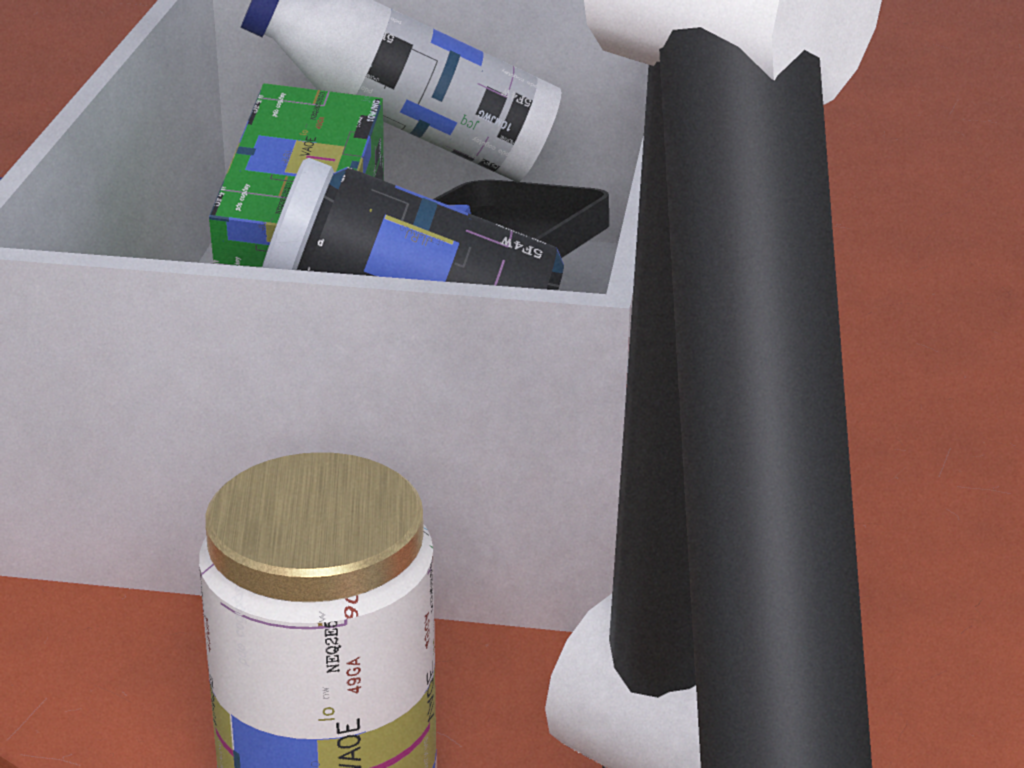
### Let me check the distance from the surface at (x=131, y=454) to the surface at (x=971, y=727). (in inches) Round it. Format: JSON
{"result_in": 15}

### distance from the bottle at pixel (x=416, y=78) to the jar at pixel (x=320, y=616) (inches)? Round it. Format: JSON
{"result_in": 17}

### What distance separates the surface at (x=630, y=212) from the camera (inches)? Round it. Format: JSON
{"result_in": 36}

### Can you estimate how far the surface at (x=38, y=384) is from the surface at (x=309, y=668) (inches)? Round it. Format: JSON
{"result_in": 9}

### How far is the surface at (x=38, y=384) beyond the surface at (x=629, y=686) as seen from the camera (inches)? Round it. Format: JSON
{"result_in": 8}

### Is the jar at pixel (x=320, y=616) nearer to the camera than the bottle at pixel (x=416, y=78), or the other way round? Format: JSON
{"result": "jar"}

